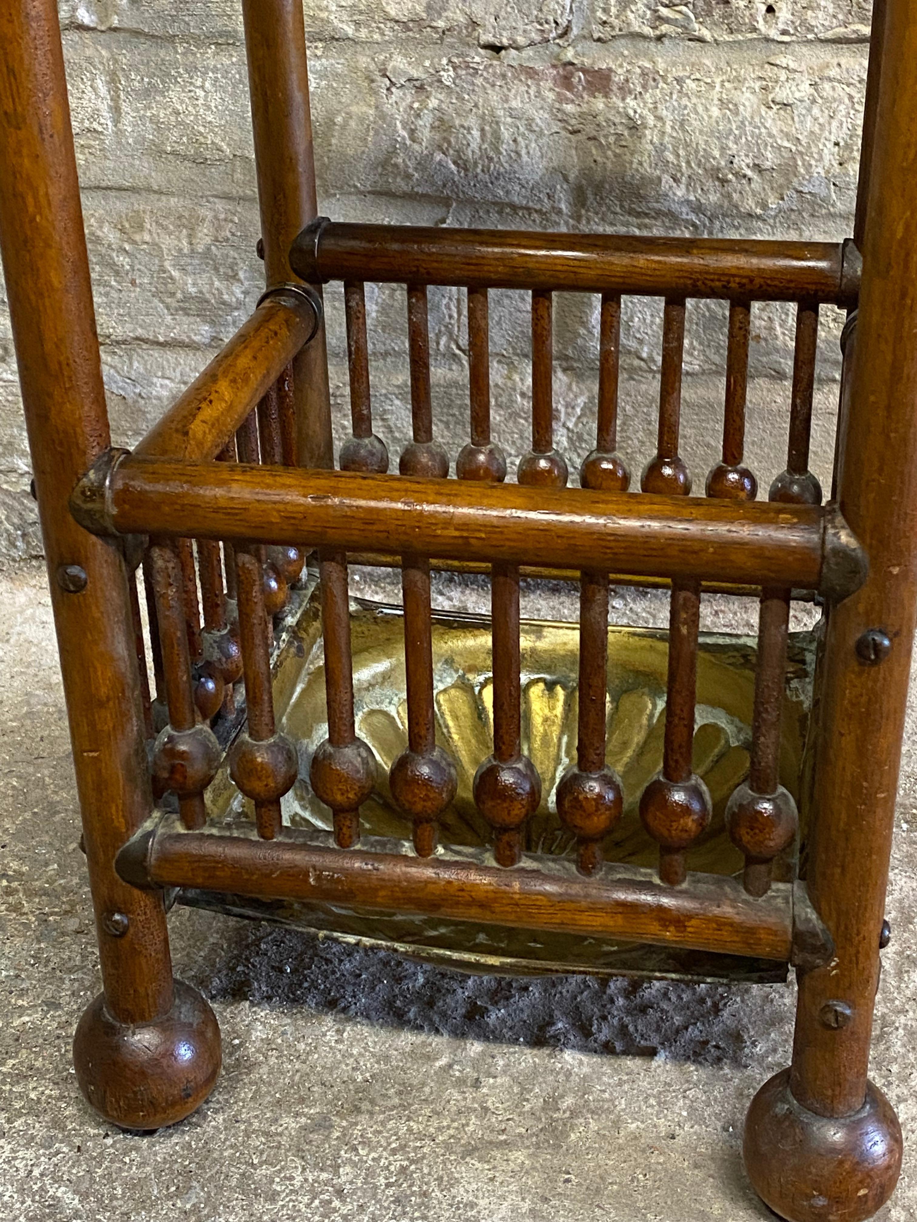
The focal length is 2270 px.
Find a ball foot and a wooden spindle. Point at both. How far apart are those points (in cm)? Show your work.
Ball foot: pixel (148, 1062), depth ≈ 78.6 cm
Wooden spindle: pixel (763, 786), depth ≈ 73.0 cm
Difference across the image ≈ 22.9 cm
Depth difference = 78.6 − 73.0 = 5.6 cm
Distance = √(difference across the image² + depth difference²) = √(22.9² + 5.6²) = 23.6 cm
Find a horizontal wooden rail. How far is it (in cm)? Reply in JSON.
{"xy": [475, 519], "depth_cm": 69.8}
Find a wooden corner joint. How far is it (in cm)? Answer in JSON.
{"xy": [840, 557], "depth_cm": 68.2}
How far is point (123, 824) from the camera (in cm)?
76.4
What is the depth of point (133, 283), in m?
1.170
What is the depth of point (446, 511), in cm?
69.9
